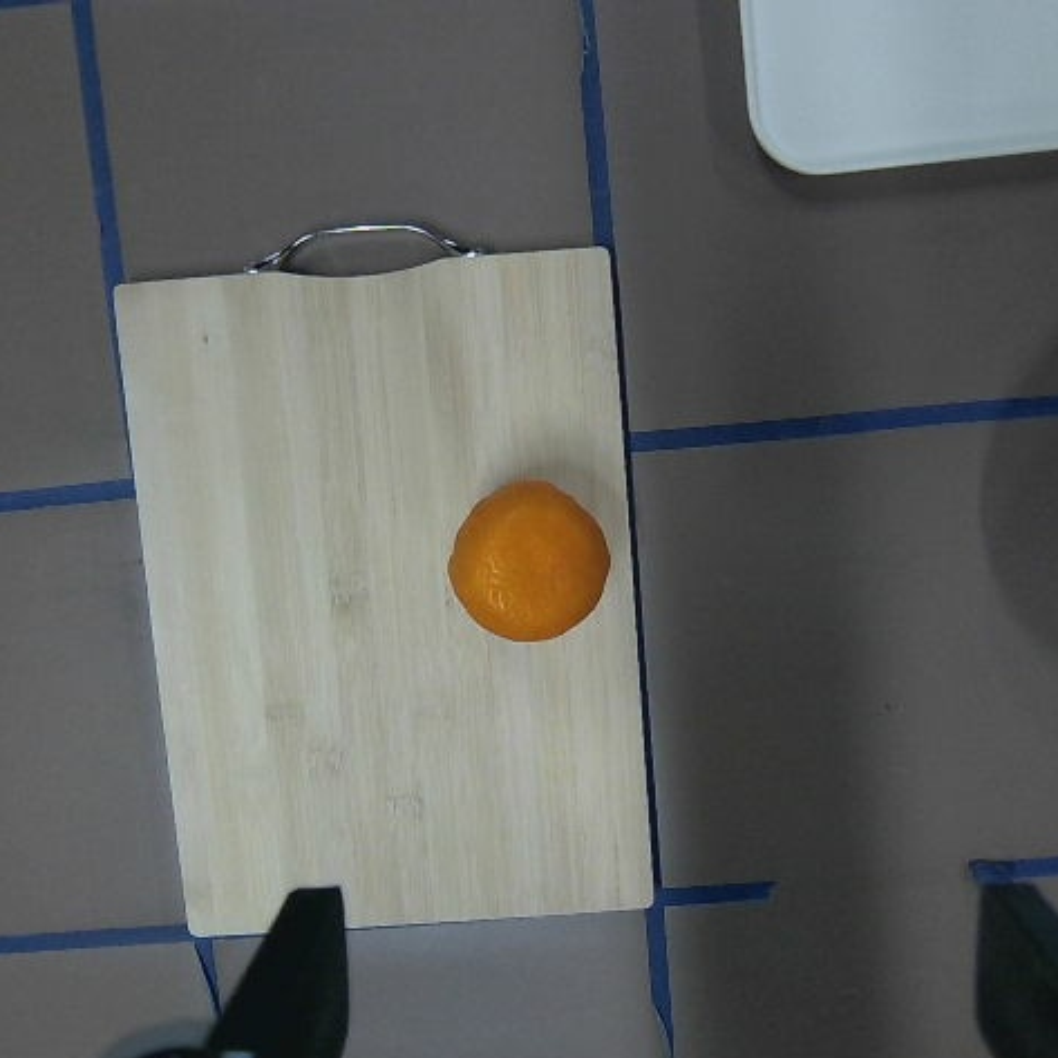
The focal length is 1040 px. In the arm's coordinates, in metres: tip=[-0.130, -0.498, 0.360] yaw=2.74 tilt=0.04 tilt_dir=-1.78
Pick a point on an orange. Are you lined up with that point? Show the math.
Orange: pixel (529, 562)
Spot straight below the gripper: (609, 604)
Gap right in the image ~ -0.035 m
Gap up in the image ~ 0.029 m
Image right, in the arm's axes = (cos(yaw), sin(yaw)) = (cos(2.74), sin(2.74)) = (-0.920, 0.391)
Image up, in the arm's axes = (-sin(yaw), cos(yaw)) = (-0.391, -0.920)
Move = gap right * image right + gap up * image up = -0.035 * (-0.920, 0.391) + 0.029 * (-0.391, -0.920) = (0.021, -0.040) m
Goal = tip + move = (-0.130, -0.498) + (0.021, -0.040) = (-0.109, -0.538) m
Length of the move = sqrt(0.021**2 + (-0.040)**2) = 0.045 m
Lined up (within 0.02 m)? 0.045 >= 0.02, so no
